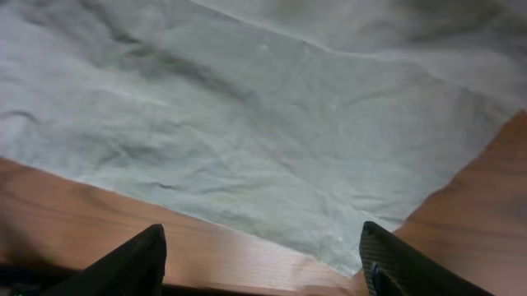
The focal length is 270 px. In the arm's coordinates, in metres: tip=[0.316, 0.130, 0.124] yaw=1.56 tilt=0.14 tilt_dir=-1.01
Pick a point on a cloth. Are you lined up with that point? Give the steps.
Cloth: pixel (278, 116)
Going straight down, the gripper lands at: (283, 108)
Gap right in the picture ≈ -0.004 m
Gap up in the picture ≈ -0.008 m
Picture right, in the arm's axes = (cos(yaw), sin(yaw)) = (cos(1.56), sin(1.56)) = (0.011, 1.000)
Picture up, in the arm's axes = (-sin(yaw), cos(yaw)) = (-1.000, 0.011)
Move = gap right * picture right + gap up * picture up = -0.004 * (0.011, 1.000) + (-0.008) * (-1.000, 0.011) = (0.008, -0.004) m
Target = tip + move = (0.316, 0.130) + (0.008, -0.004) = (0.324, 0.126) m
Length of the move = sqrt(0.008^2 + (-0.004)^2) = 0.009 m
Lined up (within 0.02 m)? 0.009 < 0.02, so yes
